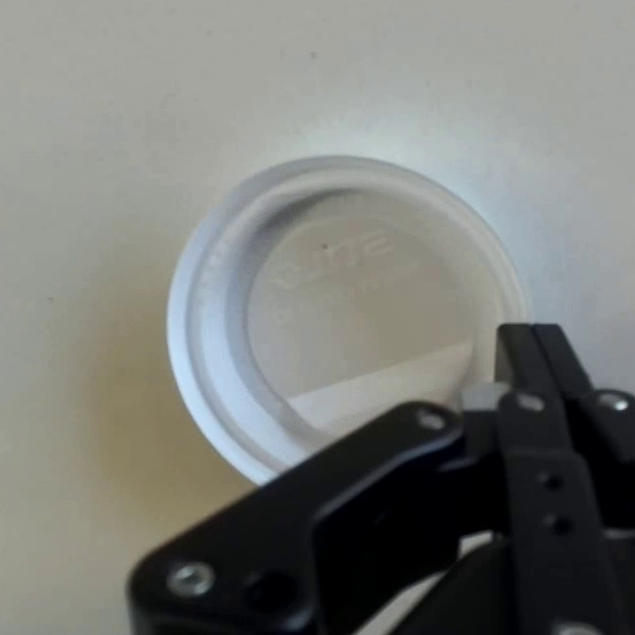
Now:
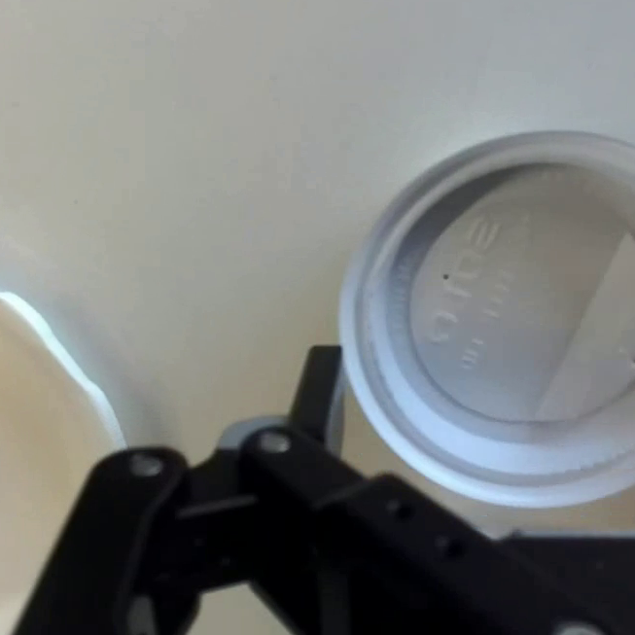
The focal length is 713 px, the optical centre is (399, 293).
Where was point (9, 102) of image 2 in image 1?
out of view
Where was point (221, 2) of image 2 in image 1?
out of view
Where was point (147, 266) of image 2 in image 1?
out of view
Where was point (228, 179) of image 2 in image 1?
out of view
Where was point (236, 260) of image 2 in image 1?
out of view
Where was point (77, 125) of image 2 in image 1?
out of view
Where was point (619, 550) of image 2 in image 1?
on the gripper
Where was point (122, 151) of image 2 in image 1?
out of view
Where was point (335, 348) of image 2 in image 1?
on the gripper
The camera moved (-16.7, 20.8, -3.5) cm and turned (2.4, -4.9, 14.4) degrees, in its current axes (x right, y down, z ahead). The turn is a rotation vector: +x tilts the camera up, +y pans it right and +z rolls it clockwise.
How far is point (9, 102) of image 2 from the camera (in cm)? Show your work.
In image 1: out of view, so can't triangulate
Estimated depth ~ 26.9 cm
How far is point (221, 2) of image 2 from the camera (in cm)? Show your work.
In image 1: out of view, so can't triangulate
Estimated depth ~ 25.9 cm
